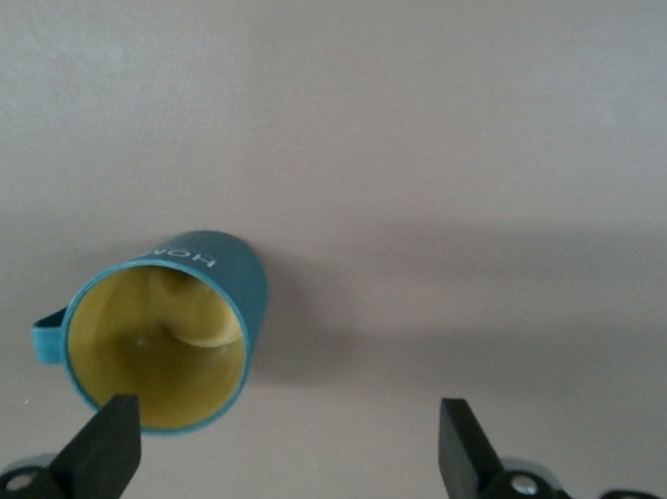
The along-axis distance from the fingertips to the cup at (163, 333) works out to 151 mm.
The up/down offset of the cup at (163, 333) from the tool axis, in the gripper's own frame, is 26 mm down.
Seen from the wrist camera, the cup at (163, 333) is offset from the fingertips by 90 mm to the left.
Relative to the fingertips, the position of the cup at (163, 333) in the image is higher.
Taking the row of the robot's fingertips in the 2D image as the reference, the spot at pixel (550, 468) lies below it.
